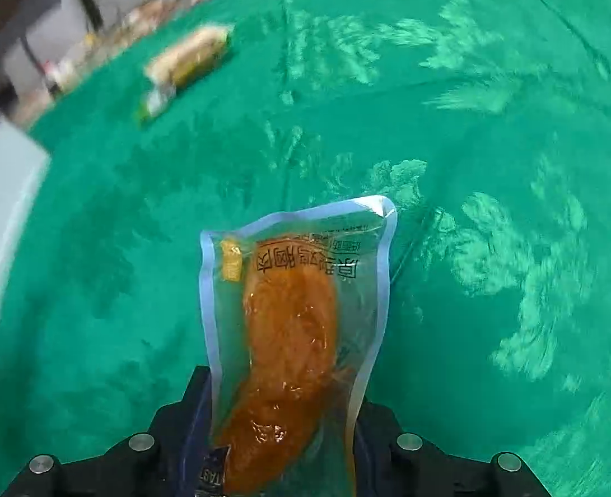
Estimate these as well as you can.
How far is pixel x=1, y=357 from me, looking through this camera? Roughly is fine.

Approx. 21 cm.

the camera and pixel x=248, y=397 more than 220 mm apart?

No.

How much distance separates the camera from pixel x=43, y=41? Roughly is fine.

Approx. 93 cm.

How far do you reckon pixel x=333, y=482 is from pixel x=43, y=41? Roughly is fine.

Approx. 166 cm.

